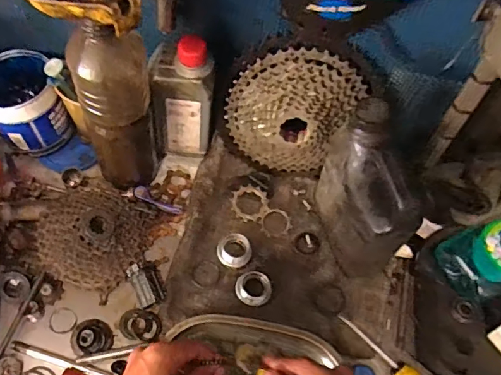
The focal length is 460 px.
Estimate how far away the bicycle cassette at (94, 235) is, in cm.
56.8
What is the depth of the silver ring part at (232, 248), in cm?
58.2
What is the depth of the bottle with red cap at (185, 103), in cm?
57.0
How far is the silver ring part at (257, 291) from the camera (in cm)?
56.7
